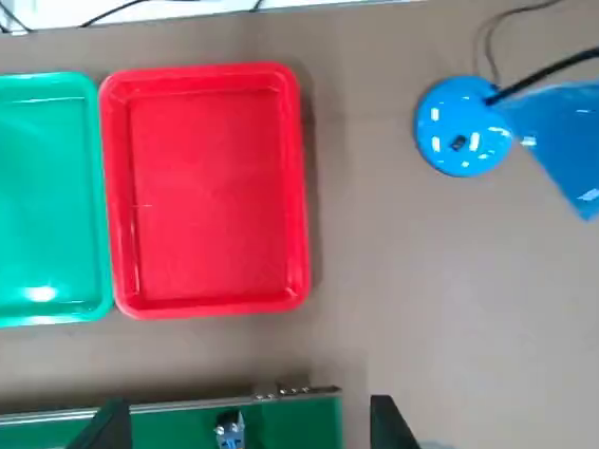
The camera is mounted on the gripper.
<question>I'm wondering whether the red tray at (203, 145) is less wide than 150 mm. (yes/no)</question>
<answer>no</answer>
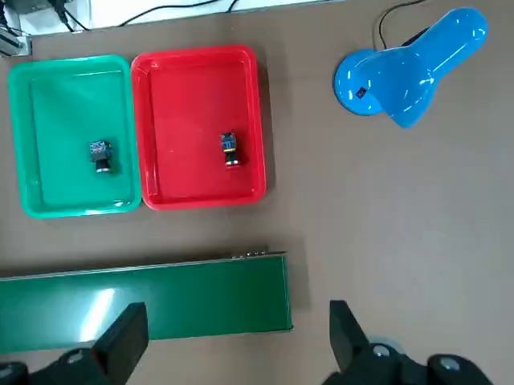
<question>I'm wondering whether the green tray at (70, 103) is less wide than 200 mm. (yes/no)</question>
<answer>no</answer>
